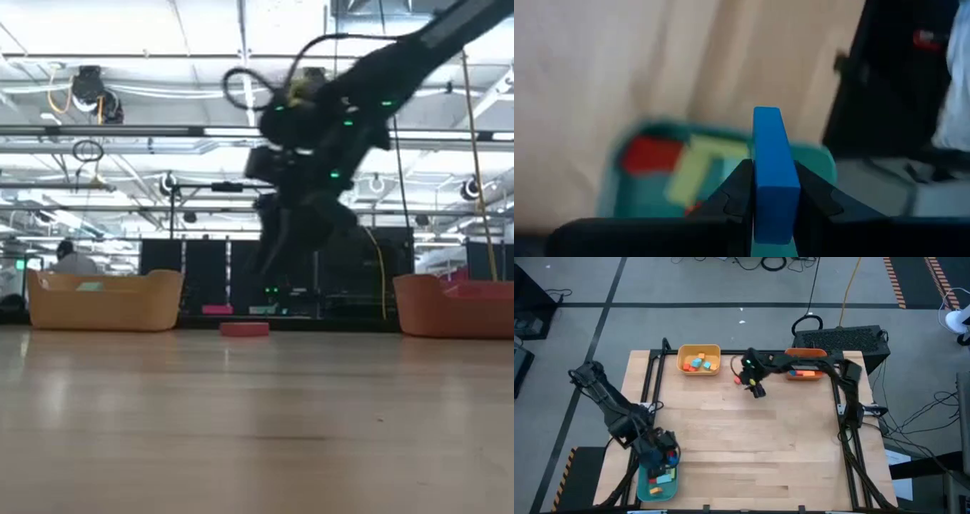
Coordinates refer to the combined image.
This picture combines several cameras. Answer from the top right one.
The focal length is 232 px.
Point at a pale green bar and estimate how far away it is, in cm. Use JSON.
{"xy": [697, 168], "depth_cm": 25.3}
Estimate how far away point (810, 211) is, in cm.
6.6
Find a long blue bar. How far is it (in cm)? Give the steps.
Pixel: (775, 171)
Opposite edges: (754, 176), (797, 174)
Size in pixels = sqrt((797 - 754)^2 + (176 - 174)^2) = 43 px
Actual size: about 1.4 cm
Distance = focal length * actual size / size in pixels = 232 * 1.4 / 43 = 7.6 cm
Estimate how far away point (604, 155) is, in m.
0.232
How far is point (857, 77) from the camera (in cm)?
32.3
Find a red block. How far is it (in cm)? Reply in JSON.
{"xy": [649, 155], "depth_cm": 24.3}
